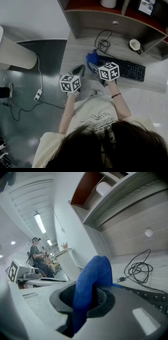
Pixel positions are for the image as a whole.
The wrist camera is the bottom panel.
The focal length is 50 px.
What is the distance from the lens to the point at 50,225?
83.10 inches

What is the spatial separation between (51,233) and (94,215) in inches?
144.84

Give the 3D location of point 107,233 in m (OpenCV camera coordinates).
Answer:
(0.179, -0.176, 0.342)

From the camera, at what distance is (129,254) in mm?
274

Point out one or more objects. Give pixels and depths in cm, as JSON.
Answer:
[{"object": "blue cloth", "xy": [93, 274], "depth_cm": 8.2}]

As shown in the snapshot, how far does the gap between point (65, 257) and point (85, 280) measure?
0.966 metres

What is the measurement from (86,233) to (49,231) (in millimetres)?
3352

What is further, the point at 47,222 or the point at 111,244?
the point at 47,222

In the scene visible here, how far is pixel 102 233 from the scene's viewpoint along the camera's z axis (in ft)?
1.223

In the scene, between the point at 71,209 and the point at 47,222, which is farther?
the point at 47,222

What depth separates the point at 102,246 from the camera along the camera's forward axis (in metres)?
0.365

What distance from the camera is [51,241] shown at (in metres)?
3.644

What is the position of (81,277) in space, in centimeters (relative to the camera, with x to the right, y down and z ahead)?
(-0.5, 3.6, 8.1)

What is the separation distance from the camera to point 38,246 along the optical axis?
2801 mm

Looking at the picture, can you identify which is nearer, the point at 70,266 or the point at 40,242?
the point at 70,266

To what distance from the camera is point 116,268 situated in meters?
0.243

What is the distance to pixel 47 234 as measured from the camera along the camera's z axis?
266.8 cm

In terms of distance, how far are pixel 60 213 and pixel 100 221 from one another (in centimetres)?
115.6
